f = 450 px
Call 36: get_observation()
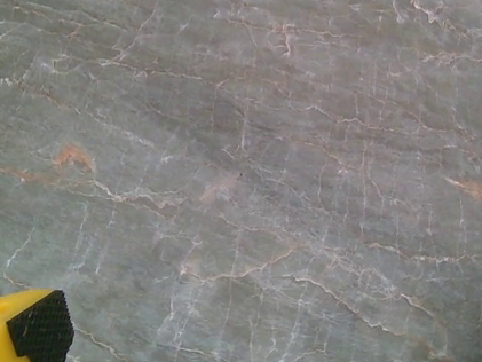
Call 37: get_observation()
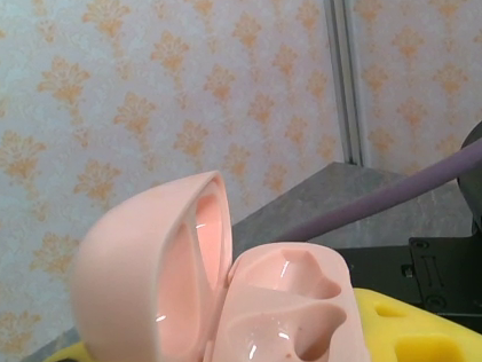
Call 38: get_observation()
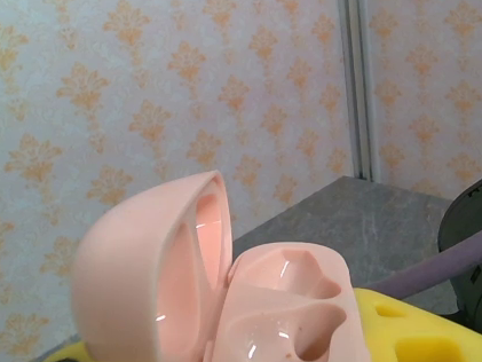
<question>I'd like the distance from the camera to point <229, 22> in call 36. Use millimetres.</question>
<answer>268 millimetres</answer>
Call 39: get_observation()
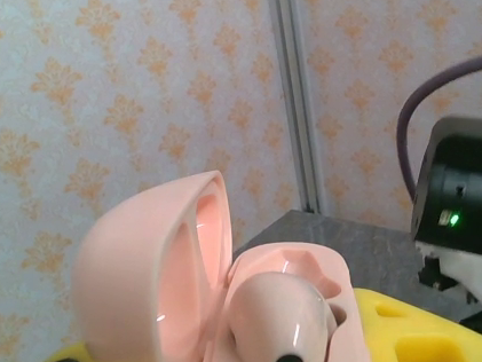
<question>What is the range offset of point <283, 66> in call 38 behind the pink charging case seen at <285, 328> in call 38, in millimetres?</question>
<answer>652 millimetres</answer>
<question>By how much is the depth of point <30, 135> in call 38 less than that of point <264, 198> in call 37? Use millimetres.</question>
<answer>263 millimetres</answer>
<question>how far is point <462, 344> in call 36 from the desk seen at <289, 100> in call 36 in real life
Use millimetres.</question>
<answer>174 millimetres</answer>
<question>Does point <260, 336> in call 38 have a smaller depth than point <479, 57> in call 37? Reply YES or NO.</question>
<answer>YES</answer>
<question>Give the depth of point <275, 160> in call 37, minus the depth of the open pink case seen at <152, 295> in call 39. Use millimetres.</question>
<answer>713 millimetres</answer>
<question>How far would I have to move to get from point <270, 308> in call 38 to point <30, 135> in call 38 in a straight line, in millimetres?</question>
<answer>497 millimetres</answer>
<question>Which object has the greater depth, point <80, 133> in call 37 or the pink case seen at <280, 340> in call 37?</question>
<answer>point <80, 133> in call 37</answer>
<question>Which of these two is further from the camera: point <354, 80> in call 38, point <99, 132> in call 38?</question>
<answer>point <354, 80> in call 38</answer>
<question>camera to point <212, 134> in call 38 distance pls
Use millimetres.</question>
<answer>657 millimetres</answer>
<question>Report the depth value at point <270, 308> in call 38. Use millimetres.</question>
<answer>69 millimetres</answer>
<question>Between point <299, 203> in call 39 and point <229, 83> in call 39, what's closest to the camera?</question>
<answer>point <229, 83> in call 39</answer>
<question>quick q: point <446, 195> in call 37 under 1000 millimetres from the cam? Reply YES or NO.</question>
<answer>YES</answer>
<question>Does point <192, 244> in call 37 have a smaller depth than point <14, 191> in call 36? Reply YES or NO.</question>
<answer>YES</answer>
